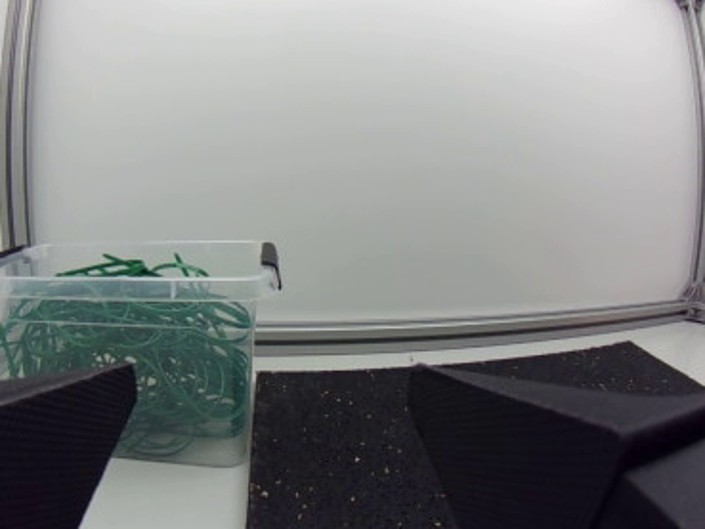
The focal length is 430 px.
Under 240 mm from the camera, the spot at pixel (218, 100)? no
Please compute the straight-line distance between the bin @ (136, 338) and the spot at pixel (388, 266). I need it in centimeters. approximately 42.7 cm
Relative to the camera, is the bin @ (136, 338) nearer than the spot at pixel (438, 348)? yes
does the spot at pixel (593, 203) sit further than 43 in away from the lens no
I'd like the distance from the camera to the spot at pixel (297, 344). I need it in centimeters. approximately 60.9 cm
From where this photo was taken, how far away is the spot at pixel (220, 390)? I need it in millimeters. approximately 317 mm
